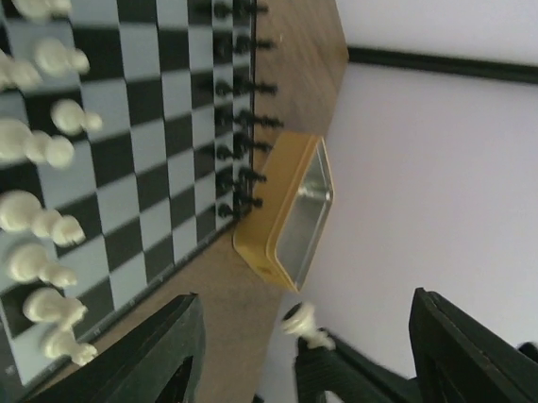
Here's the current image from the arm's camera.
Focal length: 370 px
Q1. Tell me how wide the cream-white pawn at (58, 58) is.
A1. 16 millimetres.

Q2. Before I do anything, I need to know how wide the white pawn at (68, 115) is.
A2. 15 millimetres.

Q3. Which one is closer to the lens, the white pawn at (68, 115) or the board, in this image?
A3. The white pawn.

